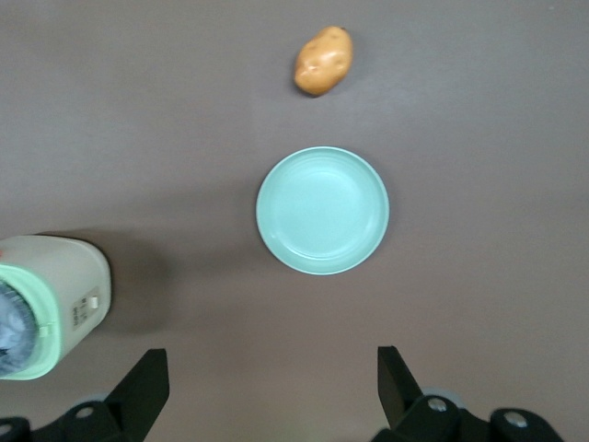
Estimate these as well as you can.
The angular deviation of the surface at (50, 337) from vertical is 48°.
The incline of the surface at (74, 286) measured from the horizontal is 85°.
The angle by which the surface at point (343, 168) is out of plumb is 79°.
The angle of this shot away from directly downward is 13°.
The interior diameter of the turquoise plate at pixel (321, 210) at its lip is 7.3 inches.
